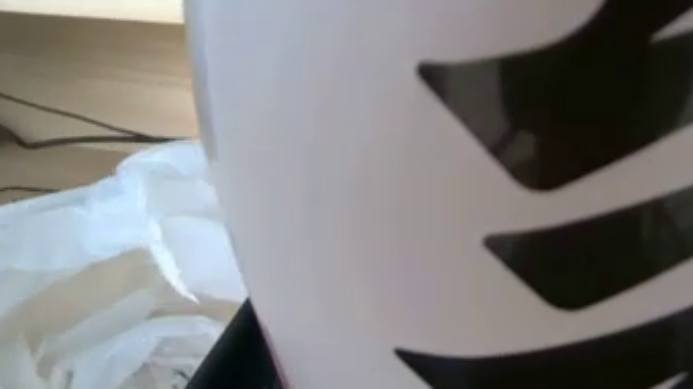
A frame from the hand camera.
measured depth of the surface at 653,343: 5 centimetres.
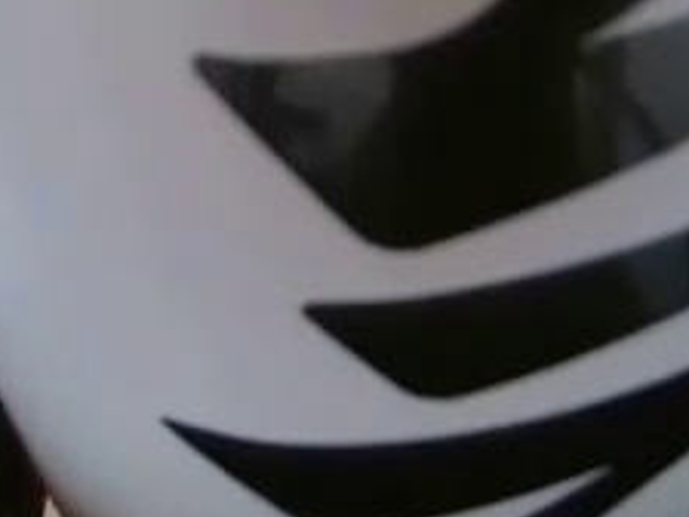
measured depth of the surface at 78,487: 8 centimetres.
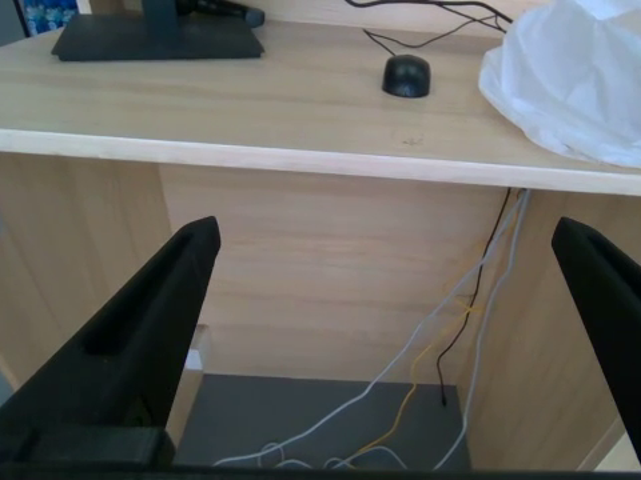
measured depth of the surface at 315,252: 96 centimetres.
